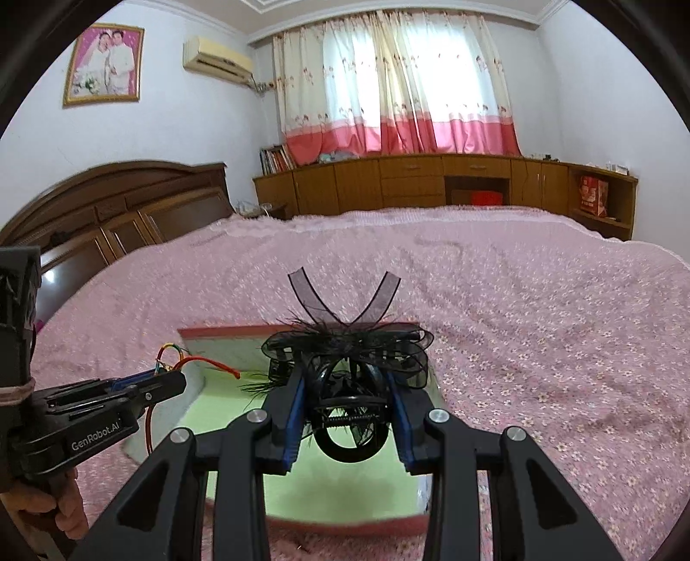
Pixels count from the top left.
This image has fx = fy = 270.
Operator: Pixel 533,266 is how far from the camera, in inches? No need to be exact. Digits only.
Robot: 14
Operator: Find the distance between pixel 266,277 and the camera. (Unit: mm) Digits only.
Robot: 542
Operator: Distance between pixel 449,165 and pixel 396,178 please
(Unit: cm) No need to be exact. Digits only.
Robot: 46
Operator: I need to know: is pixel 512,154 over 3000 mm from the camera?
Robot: No
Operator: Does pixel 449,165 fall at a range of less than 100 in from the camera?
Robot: Yes
